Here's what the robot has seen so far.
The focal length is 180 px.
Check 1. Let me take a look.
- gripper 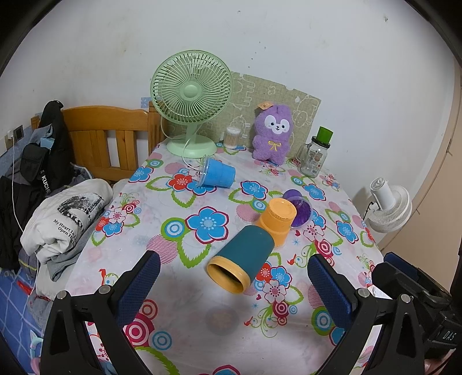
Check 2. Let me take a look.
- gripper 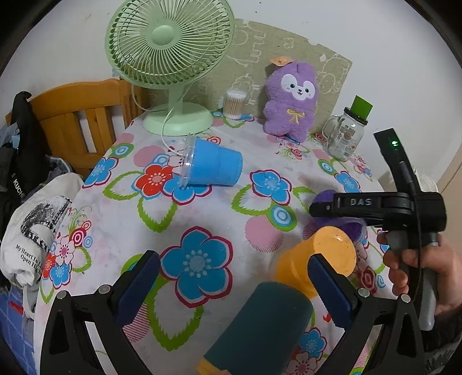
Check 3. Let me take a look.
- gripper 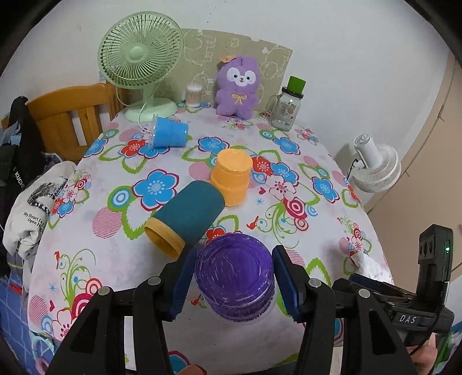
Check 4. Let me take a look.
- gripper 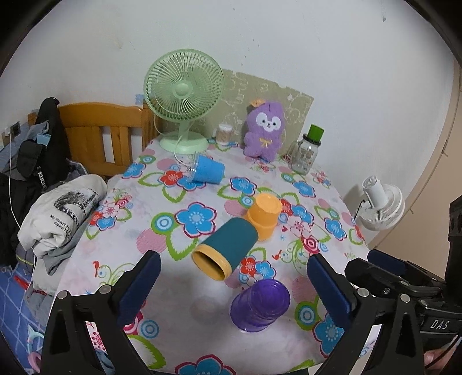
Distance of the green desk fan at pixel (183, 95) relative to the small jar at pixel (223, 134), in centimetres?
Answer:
26.2
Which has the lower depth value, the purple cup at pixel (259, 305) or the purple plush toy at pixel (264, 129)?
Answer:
purple cup
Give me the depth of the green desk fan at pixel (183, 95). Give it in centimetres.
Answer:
38.0
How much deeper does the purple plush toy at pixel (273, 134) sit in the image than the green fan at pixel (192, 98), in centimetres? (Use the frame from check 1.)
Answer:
17.9
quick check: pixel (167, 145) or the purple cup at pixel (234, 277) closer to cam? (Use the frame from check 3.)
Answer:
purple cup at pixel (234, 277)
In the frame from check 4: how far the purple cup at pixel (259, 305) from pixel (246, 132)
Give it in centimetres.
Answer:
63.0
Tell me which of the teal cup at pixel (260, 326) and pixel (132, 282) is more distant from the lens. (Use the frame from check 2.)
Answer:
teal cup at pixel (260, 326)
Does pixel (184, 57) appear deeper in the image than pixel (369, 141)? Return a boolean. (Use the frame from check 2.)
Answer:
False
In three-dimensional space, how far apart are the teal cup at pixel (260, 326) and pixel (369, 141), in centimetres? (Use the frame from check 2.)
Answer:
72.1
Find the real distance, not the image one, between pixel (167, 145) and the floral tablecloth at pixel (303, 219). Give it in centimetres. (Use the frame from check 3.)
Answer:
31.7
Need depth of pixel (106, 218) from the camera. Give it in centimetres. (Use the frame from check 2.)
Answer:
19.8
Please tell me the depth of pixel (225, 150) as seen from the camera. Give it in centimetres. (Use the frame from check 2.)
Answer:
23.9
